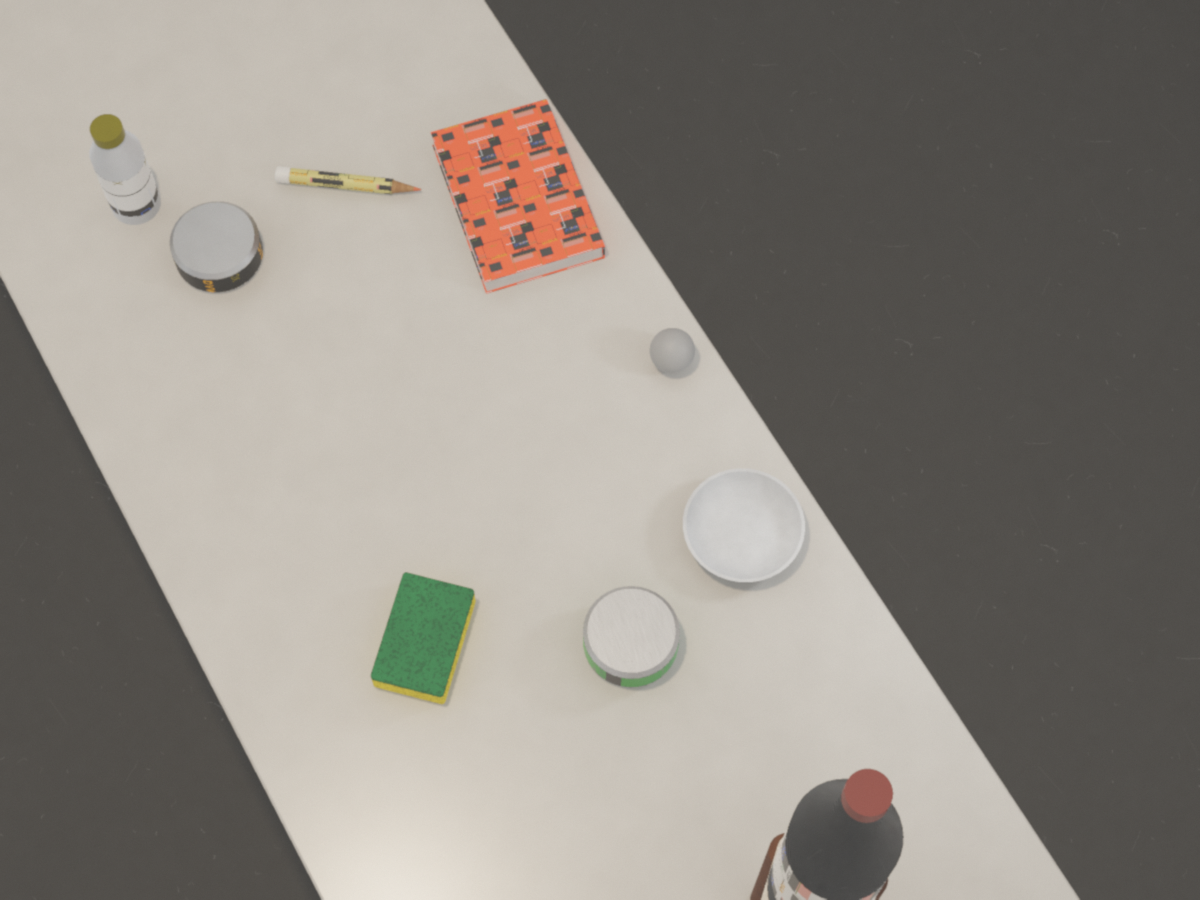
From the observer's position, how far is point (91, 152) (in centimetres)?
187.9

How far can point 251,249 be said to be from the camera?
191.6 cm

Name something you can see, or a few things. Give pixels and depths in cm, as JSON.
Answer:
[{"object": "bowl", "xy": [743, 525], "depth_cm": 184.0}, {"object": "book", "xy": [517, 196], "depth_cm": 195.3}]

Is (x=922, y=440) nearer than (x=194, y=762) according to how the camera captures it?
No

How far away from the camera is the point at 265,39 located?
6.733 feet

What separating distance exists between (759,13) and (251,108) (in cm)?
105.5

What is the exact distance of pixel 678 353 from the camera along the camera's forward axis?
1870 mm

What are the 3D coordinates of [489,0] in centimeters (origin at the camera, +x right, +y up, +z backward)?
(-15.7, 63.7, -286.7)

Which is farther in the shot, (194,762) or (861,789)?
(194,762)

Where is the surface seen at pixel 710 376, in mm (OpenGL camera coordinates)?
(104, 69, -1904)

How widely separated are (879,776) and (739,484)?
62.4 cm

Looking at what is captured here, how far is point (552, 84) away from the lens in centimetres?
281.1

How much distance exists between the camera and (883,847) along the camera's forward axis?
4.319ft

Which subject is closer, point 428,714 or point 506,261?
point 428,714

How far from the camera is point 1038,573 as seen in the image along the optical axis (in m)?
2.528

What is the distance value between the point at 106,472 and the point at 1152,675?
4.301 feet

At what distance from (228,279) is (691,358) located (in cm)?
44.4

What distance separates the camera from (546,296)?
1.937 m
